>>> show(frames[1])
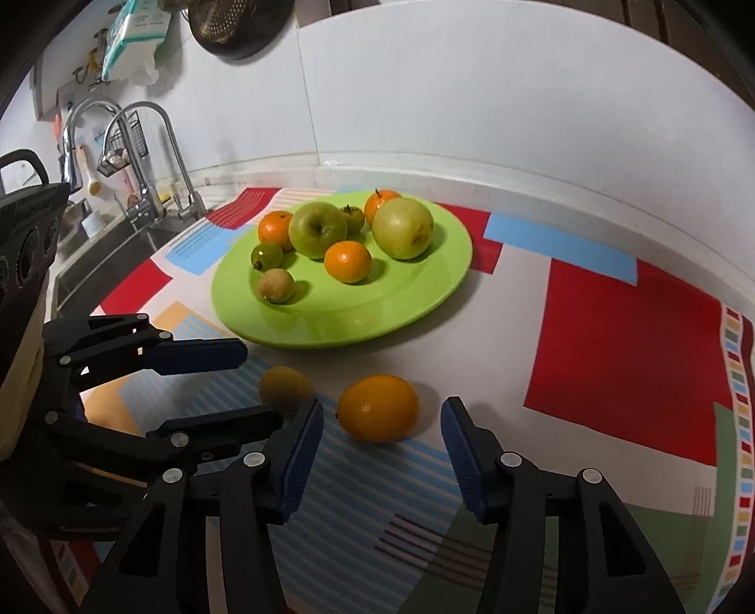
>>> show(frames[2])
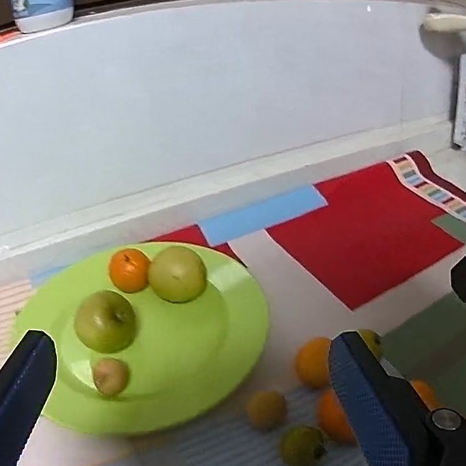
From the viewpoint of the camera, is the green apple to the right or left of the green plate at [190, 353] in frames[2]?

left

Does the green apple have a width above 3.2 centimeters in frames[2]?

yes

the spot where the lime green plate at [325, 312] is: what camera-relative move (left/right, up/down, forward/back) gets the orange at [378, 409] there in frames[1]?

left: 4 centimeters, up: 4 centimeters, forward: 7 centimeters

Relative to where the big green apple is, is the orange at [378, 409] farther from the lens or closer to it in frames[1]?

closer

